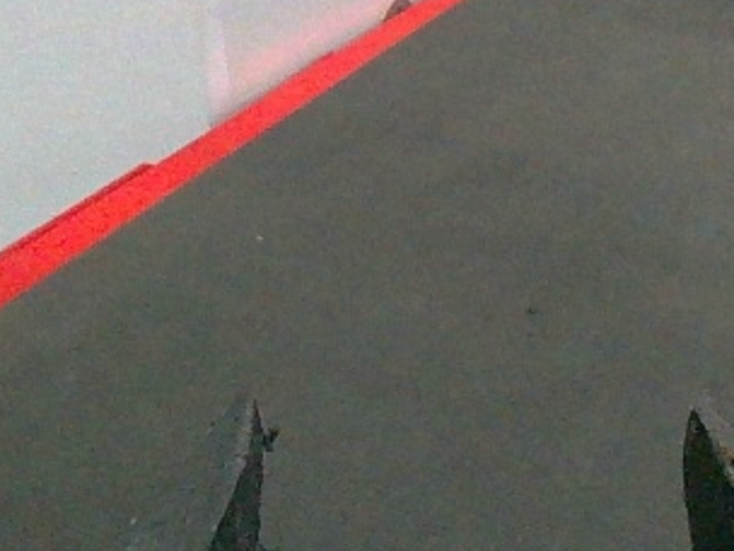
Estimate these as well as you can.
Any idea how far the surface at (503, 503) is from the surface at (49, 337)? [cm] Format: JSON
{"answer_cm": 27.7}
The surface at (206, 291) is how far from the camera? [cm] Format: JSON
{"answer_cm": 59.1}
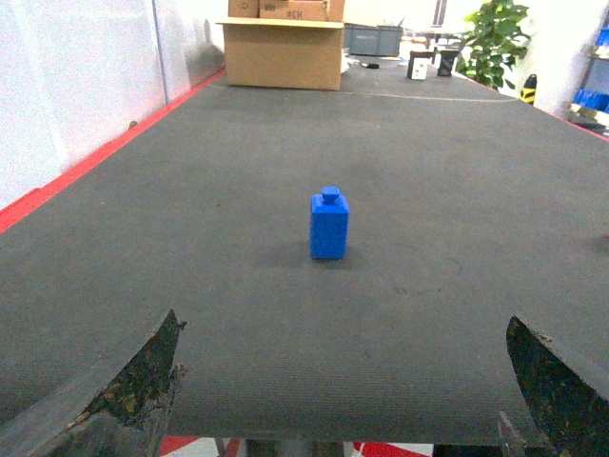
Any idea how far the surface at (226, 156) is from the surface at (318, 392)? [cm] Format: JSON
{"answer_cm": 61.6}
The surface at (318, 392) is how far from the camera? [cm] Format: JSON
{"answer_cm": 34.6}
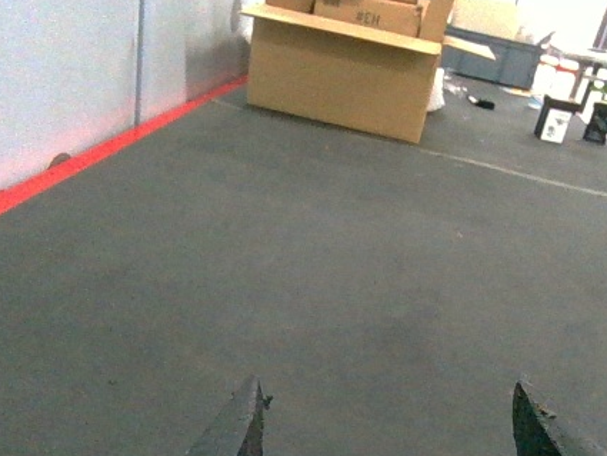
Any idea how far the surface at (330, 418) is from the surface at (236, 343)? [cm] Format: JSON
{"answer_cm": 13.5}
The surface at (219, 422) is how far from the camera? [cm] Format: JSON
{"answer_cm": 8.8}
